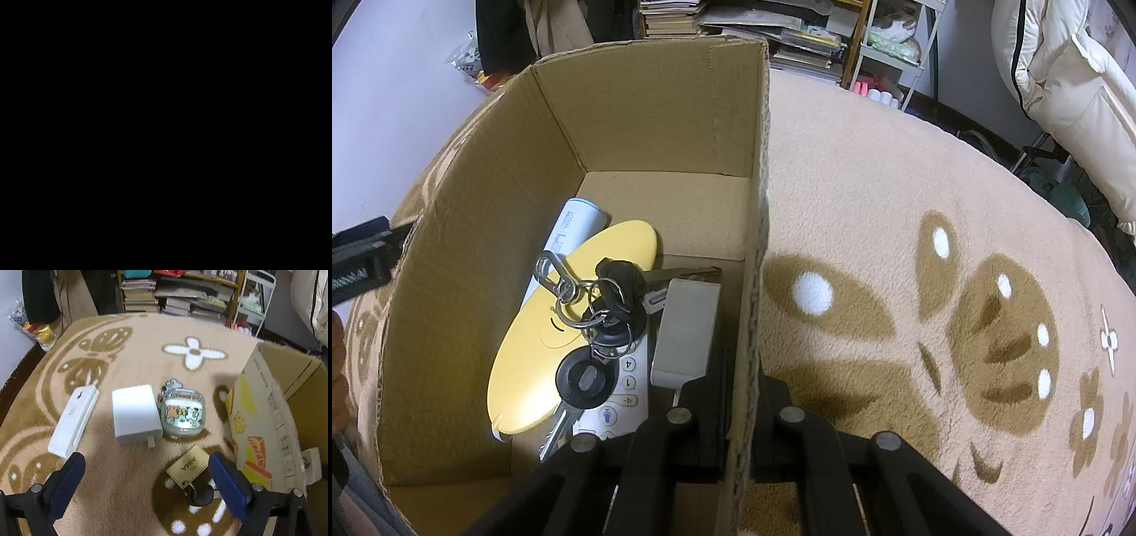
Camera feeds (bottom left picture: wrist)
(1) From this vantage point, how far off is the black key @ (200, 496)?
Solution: 0.148 m or so.
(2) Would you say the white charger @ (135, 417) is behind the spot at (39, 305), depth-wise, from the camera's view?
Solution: No
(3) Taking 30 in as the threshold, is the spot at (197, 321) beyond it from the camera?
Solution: No
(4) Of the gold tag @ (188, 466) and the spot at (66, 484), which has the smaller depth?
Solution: the spot at (66, 484)
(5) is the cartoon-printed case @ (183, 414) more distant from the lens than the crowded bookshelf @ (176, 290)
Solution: No
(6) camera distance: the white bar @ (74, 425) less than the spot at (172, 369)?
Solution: Yes
